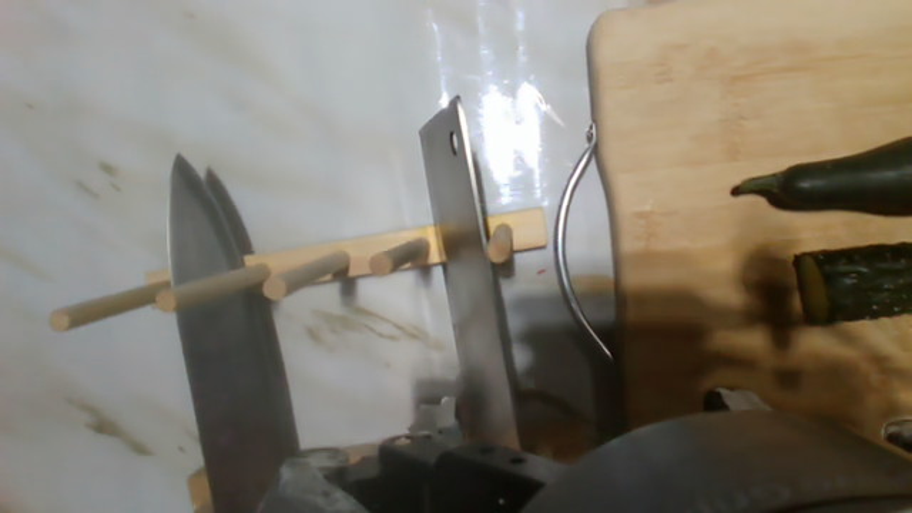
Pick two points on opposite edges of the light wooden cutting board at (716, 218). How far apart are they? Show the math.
Physical span ~ 12.3 cm
Opposite edges: (613, 218), (875, 218)
Span in pixels = 875 - 613 = 262 px
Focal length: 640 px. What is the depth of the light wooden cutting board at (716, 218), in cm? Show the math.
Distance = focal length * physical span / span in pixels = 640 * 12.3 / 262 = 30.0 cm
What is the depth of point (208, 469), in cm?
31.6
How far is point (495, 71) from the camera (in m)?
0.335
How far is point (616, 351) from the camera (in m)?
0.332
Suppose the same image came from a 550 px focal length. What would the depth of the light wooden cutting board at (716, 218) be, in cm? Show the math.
Distance = focal length * physical span / span in pixels = 550 * 12.3 / 262 = 25.8 cm
